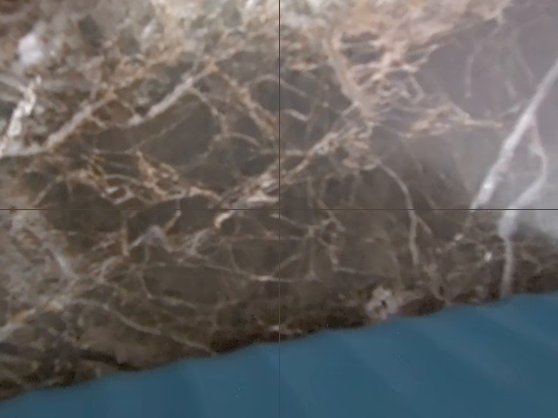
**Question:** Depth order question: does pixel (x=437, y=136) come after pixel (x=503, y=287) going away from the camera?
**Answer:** no

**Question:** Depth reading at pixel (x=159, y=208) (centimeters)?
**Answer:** 8.2 centimetres

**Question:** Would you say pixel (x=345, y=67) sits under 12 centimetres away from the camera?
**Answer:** yes

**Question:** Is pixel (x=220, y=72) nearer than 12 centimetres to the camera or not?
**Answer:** yes

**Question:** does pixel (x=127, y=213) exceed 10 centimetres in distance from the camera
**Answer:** no

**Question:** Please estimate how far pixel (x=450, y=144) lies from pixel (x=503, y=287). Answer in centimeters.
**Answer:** 3.9 centimetres

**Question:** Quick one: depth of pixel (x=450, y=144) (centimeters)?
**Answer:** 10.5 centimetres

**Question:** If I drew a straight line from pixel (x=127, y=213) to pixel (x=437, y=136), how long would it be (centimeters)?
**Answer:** 6.6 centimetres

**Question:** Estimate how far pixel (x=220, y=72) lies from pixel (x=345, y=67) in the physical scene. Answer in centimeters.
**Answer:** 2.5 centimetres

